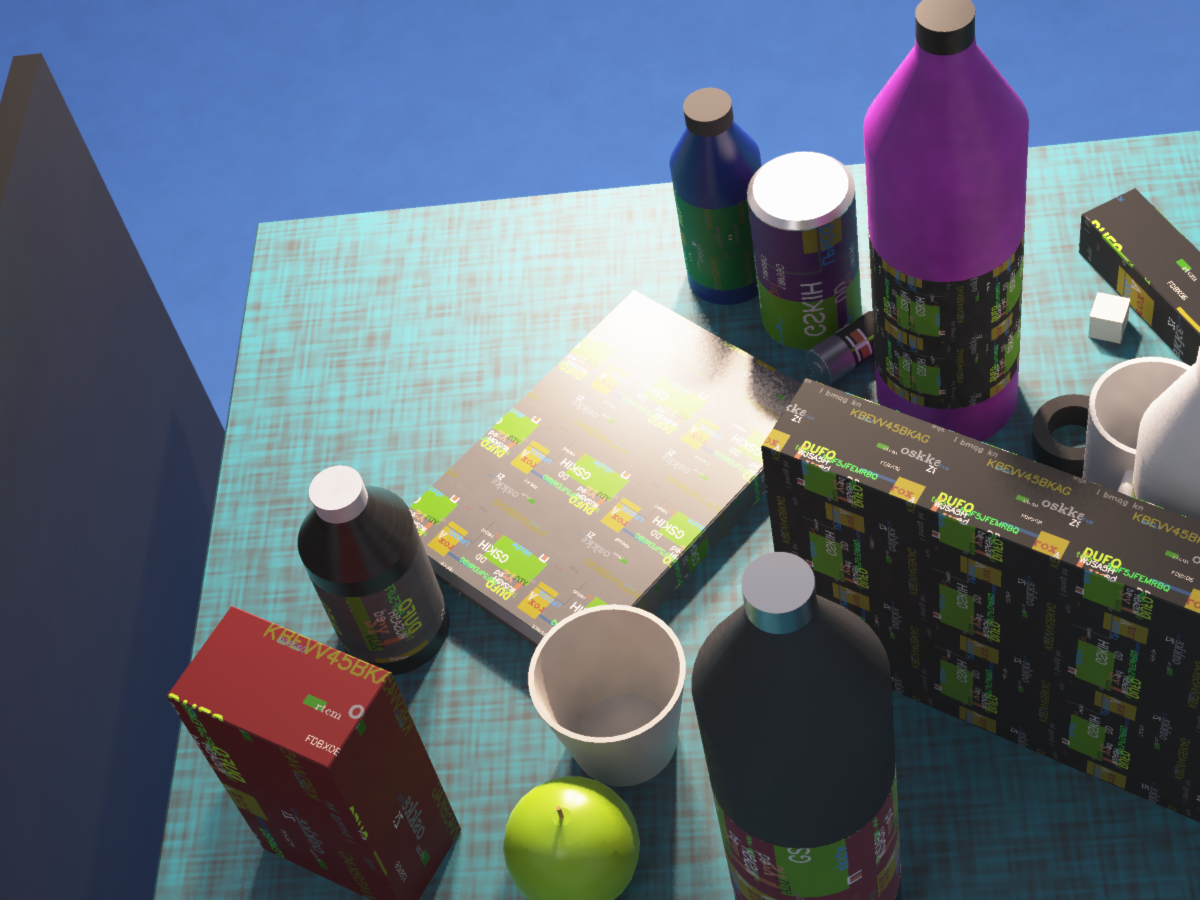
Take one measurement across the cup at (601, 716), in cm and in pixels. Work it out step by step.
Physical size ≈ 9.6 cm
Endpoints: (594, 778), (615, 605)
Size in the image = √((615 − 594)² + (778 − 605)²) = 174 px
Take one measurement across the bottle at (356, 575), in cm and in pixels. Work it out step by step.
Physical size ≈ 6.5 cm
Endpoints: (317, 593), (423, 545)
Size in the image = √((423 − 317)² + (593 − 545)²) = 116 px
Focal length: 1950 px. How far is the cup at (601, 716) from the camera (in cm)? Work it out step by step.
Depth = focal length × physical size / size in the image = 1950 × 9.6 / 174 = 107.6 cm
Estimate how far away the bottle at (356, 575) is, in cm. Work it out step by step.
Depth = focal length × physical size / size in the image = 1950 × 6.5 / 116 = 109.3 cm
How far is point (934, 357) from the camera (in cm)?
114.0
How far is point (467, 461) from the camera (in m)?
1.224
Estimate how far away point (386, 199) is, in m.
2.676
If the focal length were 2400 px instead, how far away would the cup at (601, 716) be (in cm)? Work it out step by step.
Depth = focal length × physical size / size in the image = 2400 × 9.6 / 174 = 132.4 cm
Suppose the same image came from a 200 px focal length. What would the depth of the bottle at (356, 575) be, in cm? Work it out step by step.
Depth = focal length × physical size / size in the image = 200 × 6.5 / 116 = 11.2 cm
